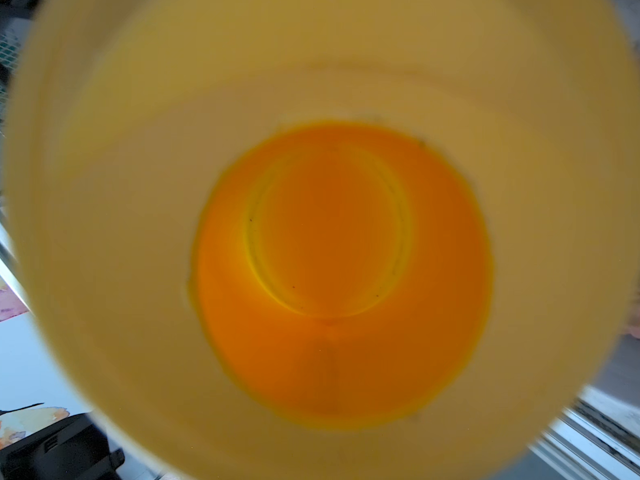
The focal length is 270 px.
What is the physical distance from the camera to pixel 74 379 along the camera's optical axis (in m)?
0.079

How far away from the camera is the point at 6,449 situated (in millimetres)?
210

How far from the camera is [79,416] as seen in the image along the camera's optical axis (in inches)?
9.17

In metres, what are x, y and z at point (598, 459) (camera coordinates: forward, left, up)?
(0.260, -0.273, -0.200)

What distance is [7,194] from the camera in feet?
0.274

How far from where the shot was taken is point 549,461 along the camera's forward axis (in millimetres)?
299

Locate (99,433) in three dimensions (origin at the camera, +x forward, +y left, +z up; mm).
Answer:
(227, 180, -146)

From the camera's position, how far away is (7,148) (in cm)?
8.5

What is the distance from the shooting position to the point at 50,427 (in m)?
0.224

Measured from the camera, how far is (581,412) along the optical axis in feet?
0.842

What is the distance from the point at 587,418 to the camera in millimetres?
256

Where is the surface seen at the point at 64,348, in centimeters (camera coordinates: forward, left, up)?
(8.1, 7.4, -2.9)
